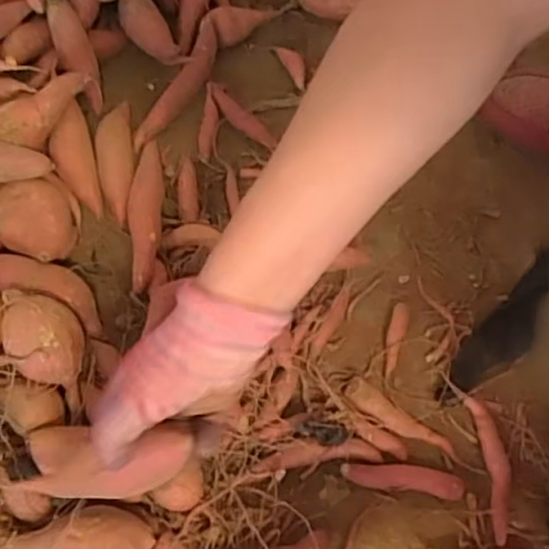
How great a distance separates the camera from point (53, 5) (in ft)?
2.129

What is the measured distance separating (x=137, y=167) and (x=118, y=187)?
0.090ft

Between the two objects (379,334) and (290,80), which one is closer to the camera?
(379,334)

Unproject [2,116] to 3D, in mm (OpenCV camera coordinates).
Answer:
(-243, -141, 587)

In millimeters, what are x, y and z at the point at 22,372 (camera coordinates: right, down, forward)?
(-196, 76, 502)

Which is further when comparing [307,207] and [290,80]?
[290,80]

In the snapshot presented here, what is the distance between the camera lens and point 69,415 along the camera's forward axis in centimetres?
51.9

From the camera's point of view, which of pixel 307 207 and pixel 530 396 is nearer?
pixel 307 207

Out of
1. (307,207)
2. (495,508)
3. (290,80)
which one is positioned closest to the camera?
(307,207)

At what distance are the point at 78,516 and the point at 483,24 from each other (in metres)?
0.386

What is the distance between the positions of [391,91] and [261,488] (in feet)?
1.030

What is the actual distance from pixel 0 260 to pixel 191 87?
0.260m

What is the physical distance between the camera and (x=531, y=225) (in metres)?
0.629

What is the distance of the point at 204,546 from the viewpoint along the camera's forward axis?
1.580 feet

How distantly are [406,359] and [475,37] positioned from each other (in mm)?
314

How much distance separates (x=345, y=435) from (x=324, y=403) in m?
0.044

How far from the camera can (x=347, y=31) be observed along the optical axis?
32.3 cm

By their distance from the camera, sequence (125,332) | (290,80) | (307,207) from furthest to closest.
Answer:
(290,80) > (125,332) > (307,207)

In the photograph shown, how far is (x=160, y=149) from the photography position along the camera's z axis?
2.150 ft

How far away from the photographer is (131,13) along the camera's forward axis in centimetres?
69.0

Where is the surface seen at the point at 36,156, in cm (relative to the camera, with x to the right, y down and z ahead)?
(-20.8, -10.3, 57.3)

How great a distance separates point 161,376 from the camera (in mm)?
356

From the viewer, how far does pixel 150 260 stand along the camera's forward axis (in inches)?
22.24
